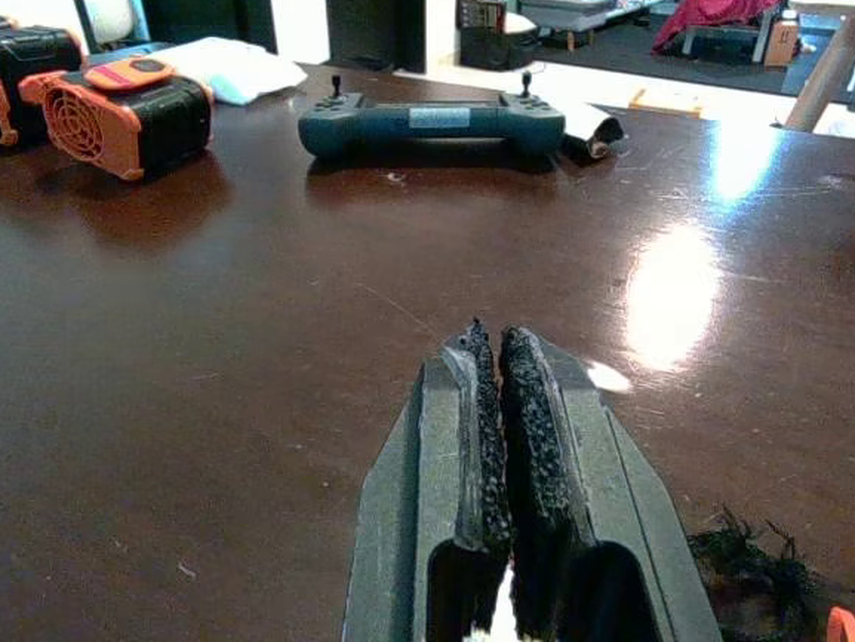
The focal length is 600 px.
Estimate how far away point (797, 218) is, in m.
0.38
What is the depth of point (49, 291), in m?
0.31
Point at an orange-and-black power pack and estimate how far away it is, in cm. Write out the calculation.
Position in the image: (129, 116)
Edges: (111, 63), (133, 179)
Size in pixels = √((133 - 111)² + (179 - 63)²) = 118 px
Physical size ≈ 8.6 cm
Distance from the camera = focal length × physical size / size in pixels = 600 × 8.6 / 118 = 43.7 cm
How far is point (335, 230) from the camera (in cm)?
36.6
